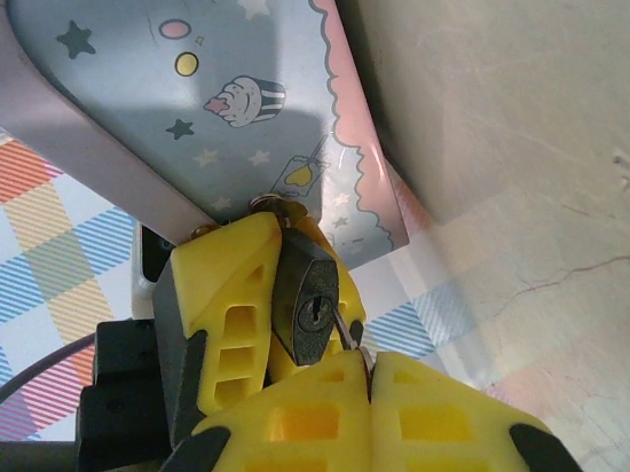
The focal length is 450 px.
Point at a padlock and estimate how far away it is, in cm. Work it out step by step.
Location: (306, 300)
Edge pixels: (297, 364), (312, 241)
Apparent size = √((312 - 297)² + (364 - 241)²) = 124 px
Real size ≈ 3.8 cm
Depth = focal length · real size / apparent size = 450 · 3.8 / 124 = 13.8 cm
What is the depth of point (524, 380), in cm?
17.2
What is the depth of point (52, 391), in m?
0.692
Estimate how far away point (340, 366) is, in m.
0.083
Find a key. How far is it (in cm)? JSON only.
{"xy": [347, 331], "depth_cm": 14.7}
